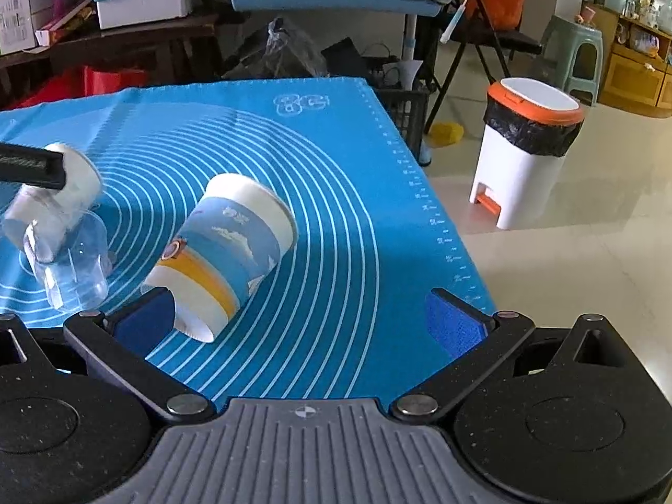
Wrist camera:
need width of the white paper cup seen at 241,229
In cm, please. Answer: 5.2 cm
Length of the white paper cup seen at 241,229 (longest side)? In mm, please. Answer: 93 mm
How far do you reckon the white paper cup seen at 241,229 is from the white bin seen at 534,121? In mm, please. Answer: 782 mm
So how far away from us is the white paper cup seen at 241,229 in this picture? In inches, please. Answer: 8.1 in
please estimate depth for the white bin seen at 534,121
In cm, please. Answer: 74.3 cm
